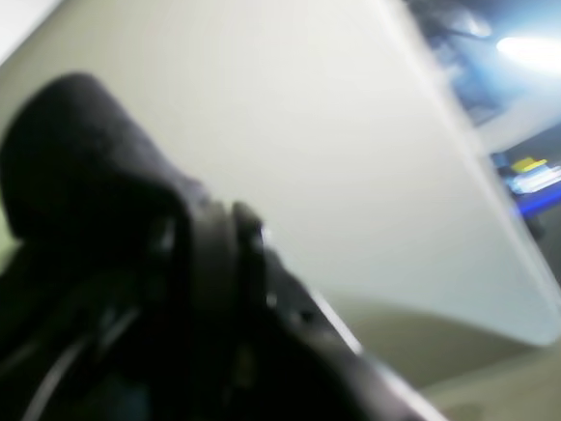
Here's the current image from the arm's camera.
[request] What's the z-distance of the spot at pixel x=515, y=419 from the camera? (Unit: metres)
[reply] 0.806 metres
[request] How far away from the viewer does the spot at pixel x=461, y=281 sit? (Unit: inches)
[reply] 29.0 inches
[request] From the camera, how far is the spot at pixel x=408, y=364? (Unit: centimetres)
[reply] 83.2 centimetres
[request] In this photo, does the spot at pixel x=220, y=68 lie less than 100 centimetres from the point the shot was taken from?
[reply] Yes
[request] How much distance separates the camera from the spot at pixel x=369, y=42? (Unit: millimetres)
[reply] 544 millimetres
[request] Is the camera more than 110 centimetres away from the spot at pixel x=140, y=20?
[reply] No
